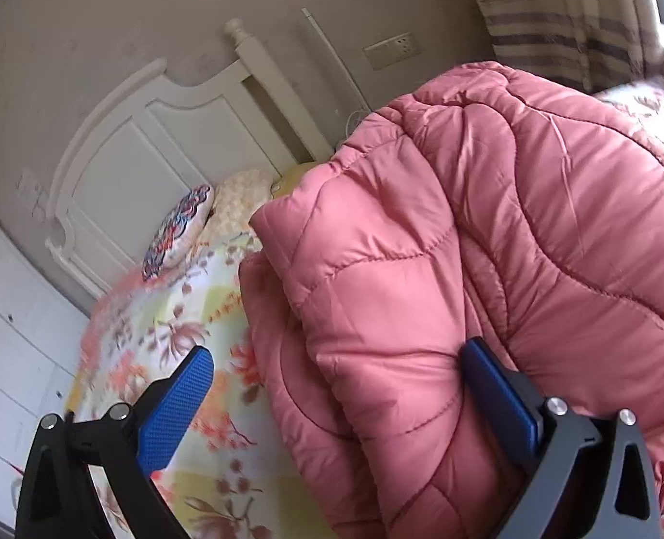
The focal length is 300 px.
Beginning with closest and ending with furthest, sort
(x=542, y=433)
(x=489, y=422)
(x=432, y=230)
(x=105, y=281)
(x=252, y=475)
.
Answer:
(x=542, y=433)
(x=489, y=422)
(x=432, y=230)
(x=252, y=475)
(x=105, y=281)

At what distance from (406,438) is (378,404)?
0.02 m

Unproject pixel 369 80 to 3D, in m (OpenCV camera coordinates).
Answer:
(0.124, -0.633, 0.851)

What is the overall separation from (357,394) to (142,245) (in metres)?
1.44

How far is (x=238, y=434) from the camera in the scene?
22.7cm

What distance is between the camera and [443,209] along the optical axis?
0.411ft

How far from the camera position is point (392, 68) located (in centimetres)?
82.1

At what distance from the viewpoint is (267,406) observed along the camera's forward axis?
0.23 metres

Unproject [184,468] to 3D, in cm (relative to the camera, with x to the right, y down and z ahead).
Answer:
(-13.8, 18.6, 20.7)

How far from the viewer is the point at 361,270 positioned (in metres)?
0.12

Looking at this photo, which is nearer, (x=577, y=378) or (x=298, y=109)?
(x=577, y=378)

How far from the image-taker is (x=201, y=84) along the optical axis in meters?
0.79

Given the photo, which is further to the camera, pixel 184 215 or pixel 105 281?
pixel 105 281

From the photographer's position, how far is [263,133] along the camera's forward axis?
934mm

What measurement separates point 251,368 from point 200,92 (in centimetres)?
95.1

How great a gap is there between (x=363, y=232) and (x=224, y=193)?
91.4cm

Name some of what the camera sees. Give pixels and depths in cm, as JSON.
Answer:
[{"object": "white headboard", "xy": [145, 159], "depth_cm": 94.8}]

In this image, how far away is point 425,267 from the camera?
119mm
